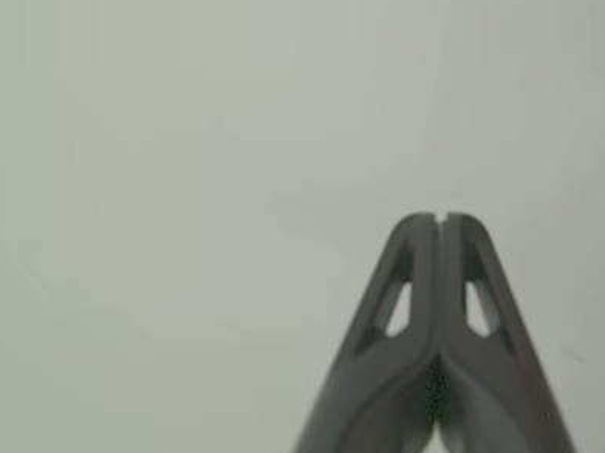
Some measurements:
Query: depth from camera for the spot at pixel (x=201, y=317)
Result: 0.854 m
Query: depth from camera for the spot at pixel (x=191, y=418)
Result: 0.942 m
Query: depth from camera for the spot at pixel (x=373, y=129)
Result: 0.705 m
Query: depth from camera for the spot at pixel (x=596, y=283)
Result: 0.784 m
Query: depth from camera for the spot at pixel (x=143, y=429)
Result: 0.959 m
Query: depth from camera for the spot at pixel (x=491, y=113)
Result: 0.683 m
